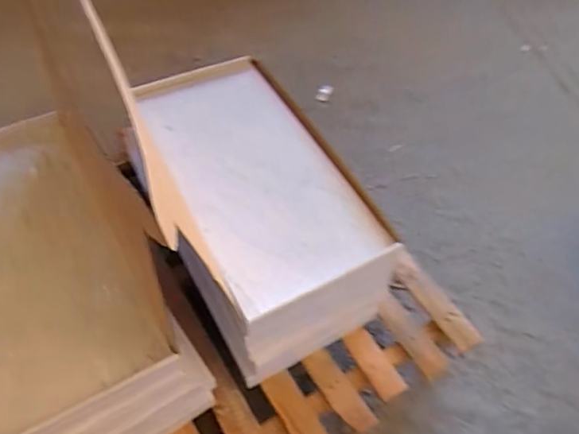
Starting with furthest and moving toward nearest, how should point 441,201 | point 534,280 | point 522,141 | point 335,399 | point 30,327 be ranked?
point 522,141 > point 441,201 > point 534,280 > point 335,399 > point 30,327

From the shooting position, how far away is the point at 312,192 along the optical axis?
0.991 m

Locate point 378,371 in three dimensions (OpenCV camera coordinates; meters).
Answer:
(0.184, 0.319, 1.032)

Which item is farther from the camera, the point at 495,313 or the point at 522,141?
the point at 522,141

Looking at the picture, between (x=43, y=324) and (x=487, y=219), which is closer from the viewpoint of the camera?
(x=43, y=324)

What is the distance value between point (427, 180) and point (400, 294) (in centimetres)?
38.8

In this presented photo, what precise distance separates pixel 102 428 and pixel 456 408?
29.09 inches

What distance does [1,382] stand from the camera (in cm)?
77.9

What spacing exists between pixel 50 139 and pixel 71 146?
0.206 feet

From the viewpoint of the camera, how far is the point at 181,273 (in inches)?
47.10

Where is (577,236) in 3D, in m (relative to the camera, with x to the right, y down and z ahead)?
(0.805, 0.054, 1.378)

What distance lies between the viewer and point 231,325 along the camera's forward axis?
0.847m

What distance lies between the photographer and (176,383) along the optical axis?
2.745 feet

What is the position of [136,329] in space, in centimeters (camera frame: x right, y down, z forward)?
(-24.7, 18.2, 82.1)

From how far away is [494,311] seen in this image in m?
1.257

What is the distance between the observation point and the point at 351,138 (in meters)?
1.554

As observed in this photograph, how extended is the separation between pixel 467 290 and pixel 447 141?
526 millimetres

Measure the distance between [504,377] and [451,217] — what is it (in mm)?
460

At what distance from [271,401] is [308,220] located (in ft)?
1.179

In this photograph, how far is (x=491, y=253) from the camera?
53.68 inches

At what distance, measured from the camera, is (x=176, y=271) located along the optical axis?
120.4 cm

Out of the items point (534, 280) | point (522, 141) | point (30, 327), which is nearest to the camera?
point (30, 327)

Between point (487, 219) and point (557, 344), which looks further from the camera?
point (487, 219)
